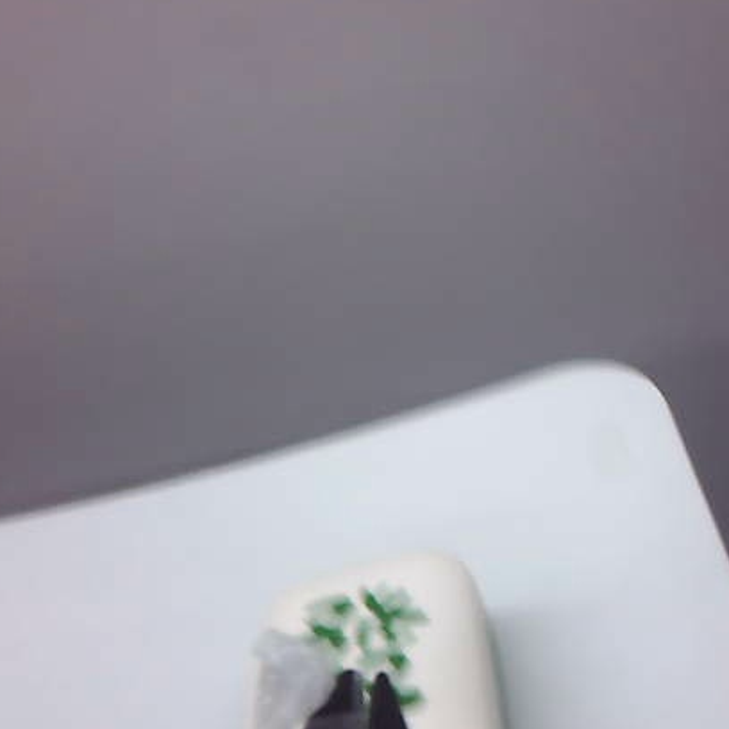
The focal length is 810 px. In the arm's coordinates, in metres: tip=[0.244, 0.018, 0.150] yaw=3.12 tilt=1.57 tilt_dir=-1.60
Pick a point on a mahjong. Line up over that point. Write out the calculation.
Mahjong: at (438, 663)
Spot straight below the gripper: below the image
Error right in the image ≈ -0.034 m
Error up in the image ≈ 0.120 m
Image right, in the arm's axes = (cos(yaw), sin(yaw)) = (cos(3.12), sin(3.12)) = (-1.000, 0.022)
Image up, in the arm's axes = (-sin(yaw), cos(yaw)) = (-0.022, -1.000)
Move = error right · image right + error up · image up = -0.034 · (-1.000, 0.022) + 0.120 · (-0.022, -1.000) = (0.031, -0.121) m
New position = tip + move = (0.244, 0.018) + (0.031, -0.121) = (0.275, -0.103) m
Distance to move = √(0.031² + (-0.121)²) = 0.125 m
Lined up to begin with (within 0.02 m)? 0.125 ≥ 0.02, so no
